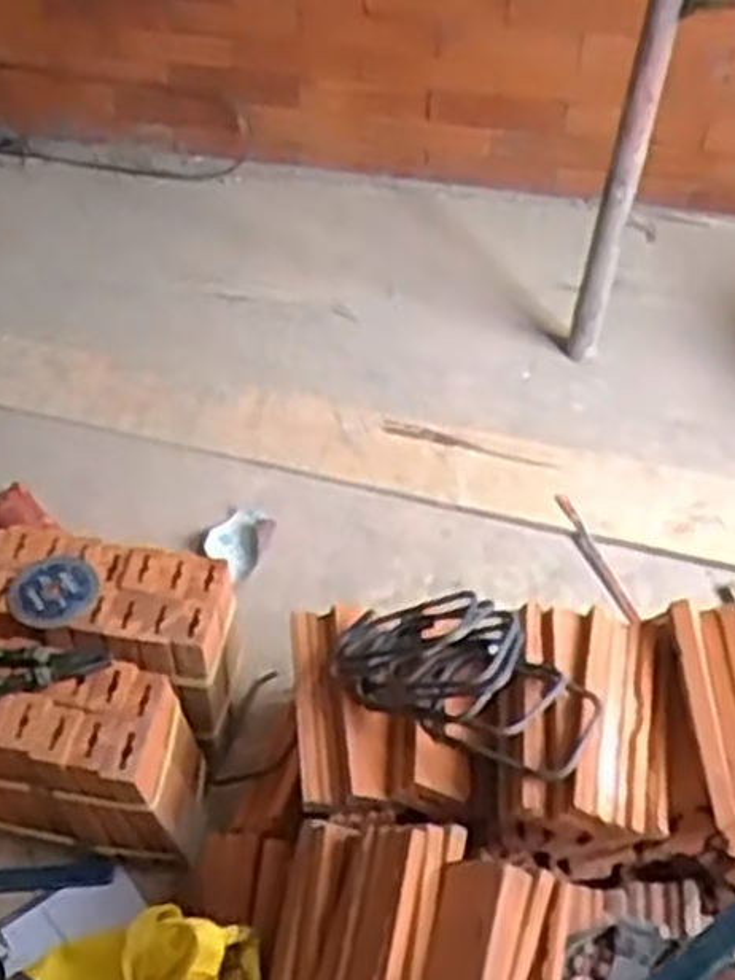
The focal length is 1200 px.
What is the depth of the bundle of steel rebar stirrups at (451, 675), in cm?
118.3
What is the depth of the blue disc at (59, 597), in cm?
133.7
